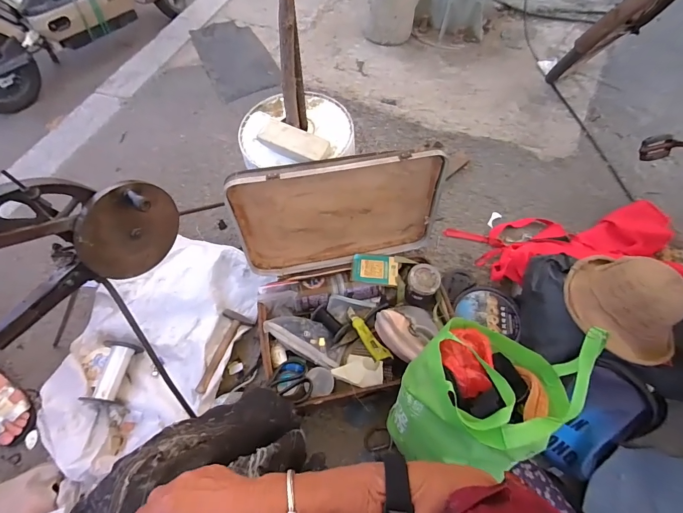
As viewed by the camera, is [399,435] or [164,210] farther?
[399,435]

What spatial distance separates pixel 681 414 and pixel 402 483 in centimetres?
103.5

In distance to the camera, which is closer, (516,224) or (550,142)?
(516,224)

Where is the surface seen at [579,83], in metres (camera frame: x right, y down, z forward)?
(1.032, -0.751, 1.550)

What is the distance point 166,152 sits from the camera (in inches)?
52.76

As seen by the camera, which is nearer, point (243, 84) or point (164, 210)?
point (164, 210)

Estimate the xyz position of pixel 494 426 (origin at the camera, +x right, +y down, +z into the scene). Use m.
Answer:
(0.246, 0.273, 0.574)

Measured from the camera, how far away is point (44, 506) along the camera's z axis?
0.79 meters

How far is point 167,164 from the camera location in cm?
128.9

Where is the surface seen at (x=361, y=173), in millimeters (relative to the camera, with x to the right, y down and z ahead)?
(42, -177, 759)

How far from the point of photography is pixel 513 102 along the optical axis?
4.837ft

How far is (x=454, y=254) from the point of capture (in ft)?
3.58

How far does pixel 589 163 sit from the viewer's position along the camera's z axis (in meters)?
1.31

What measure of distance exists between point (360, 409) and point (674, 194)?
128.7cm

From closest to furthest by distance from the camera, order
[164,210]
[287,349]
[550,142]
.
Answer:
1. [164,210]
2. [287,349]
3. [550,142]

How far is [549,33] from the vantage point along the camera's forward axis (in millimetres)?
1826

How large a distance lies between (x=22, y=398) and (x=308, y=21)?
2.00m

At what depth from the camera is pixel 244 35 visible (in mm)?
1810

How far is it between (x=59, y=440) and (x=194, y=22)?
2.00 meters

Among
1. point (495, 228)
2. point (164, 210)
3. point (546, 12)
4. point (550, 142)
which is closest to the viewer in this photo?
point (164, 210)

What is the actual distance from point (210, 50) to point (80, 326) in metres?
1.49

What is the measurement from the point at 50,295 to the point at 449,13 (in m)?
1.93

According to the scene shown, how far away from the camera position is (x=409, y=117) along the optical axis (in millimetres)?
1396
